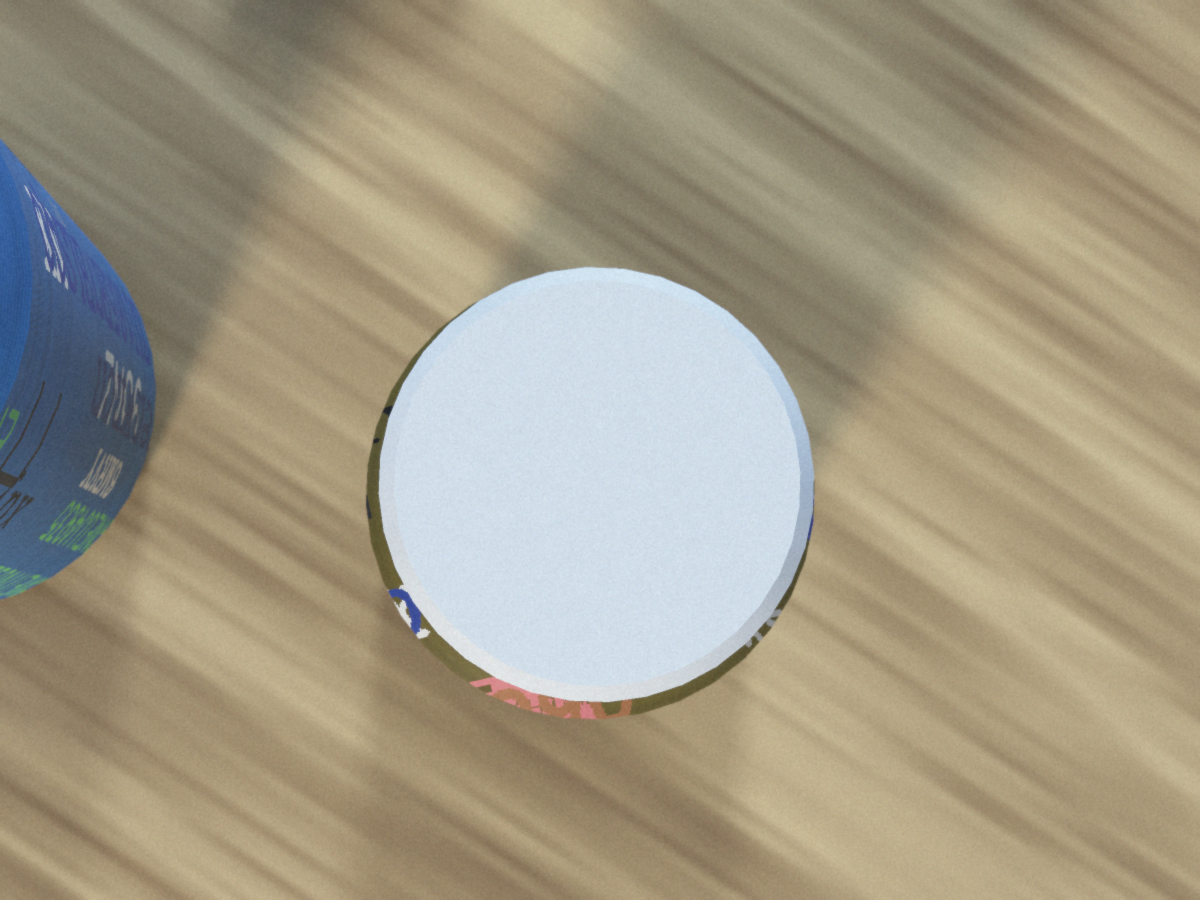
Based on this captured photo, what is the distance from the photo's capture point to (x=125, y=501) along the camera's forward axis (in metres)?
0.419

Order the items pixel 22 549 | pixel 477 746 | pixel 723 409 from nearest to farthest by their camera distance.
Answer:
pixel 723 409, pixel 22 549, pixel 477 746

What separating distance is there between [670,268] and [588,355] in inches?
4.26

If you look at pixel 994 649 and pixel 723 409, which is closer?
pixel 723 409

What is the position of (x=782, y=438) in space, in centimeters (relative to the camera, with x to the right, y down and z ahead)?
(2.3, -0.1, 32.8)

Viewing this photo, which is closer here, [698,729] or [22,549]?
[22,549]

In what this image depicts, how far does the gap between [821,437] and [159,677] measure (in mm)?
116

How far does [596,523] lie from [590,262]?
0.376 ft

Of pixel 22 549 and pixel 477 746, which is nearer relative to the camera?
pixel 22 549

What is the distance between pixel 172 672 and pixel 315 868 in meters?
0.040

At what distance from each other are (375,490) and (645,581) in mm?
42

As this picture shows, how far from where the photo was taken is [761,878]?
1.395ft

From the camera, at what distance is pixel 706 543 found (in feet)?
1.072

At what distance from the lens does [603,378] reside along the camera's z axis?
0.328 meters

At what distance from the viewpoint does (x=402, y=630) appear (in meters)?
0.426

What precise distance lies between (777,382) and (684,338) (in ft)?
0.043

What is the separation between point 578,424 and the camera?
12.88 inches

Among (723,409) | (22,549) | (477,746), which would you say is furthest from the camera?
(477,746)

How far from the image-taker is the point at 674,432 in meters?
0.328

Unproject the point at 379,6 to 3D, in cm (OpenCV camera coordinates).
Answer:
(-3.7, -7.5, 43.5)

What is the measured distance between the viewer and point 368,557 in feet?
1.401

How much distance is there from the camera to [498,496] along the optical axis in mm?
326

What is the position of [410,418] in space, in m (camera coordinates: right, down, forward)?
(-0.024, -0.004, 0.326)
